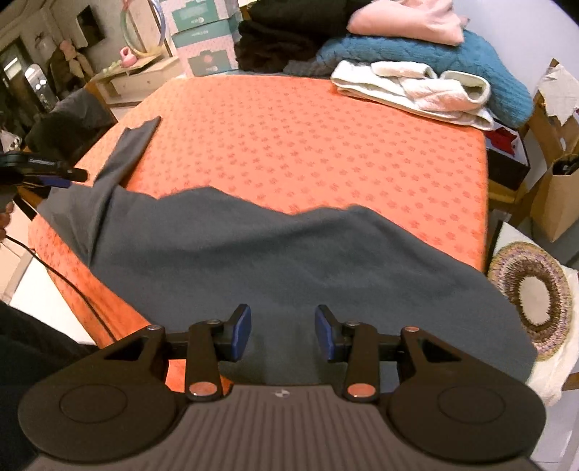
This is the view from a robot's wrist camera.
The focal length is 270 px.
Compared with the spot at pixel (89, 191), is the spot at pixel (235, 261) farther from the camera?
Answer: No.
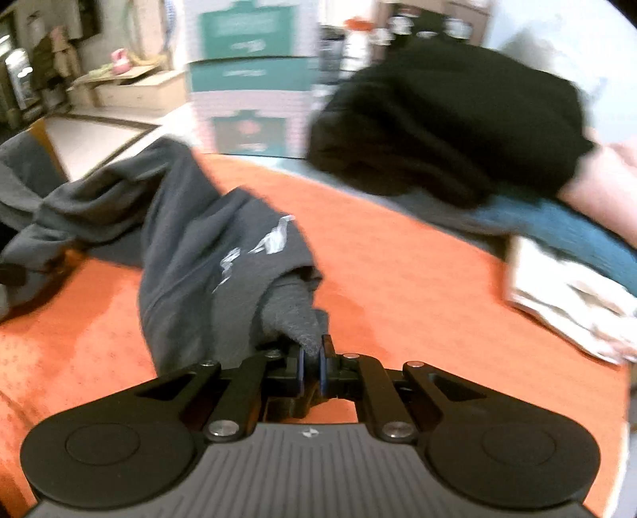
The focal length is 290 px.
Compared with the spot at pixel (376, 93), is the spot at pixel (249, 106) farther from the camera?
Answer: Yes.
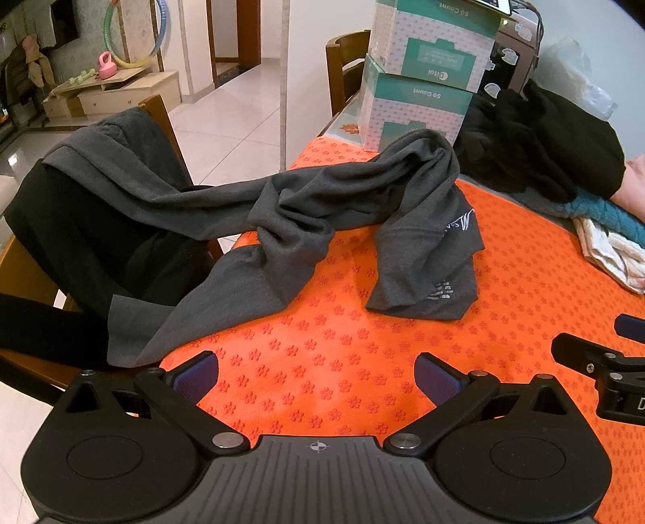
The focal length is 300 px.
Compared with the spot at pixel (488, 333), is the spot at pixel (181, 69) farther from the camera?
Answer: Yes.
